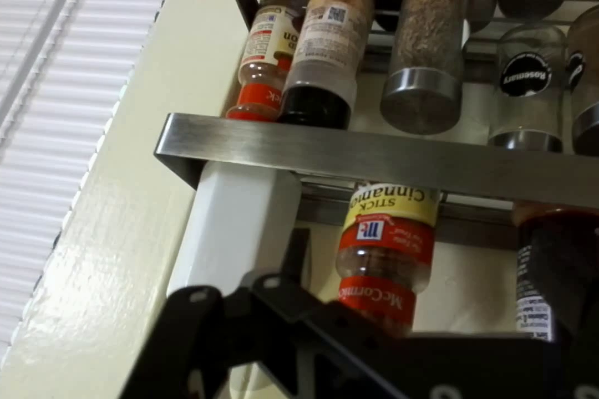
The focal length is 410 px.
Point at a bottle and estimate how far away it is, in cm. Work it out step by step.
Pixel: (384, 255)
Edges: (338, 250), (430, 265)
Size in pixels = √((430 − 338)² + (265 − 250)²) = 93 px
Physical size ≈ 4.2 cm
Depth = focal length × physical size / size in pixels = 410 × 4.2 / 93 = 18.5 cm
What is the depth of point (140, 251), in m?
0.26
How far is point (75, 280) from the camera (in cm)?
25.5
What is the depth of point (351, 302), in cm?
17.3
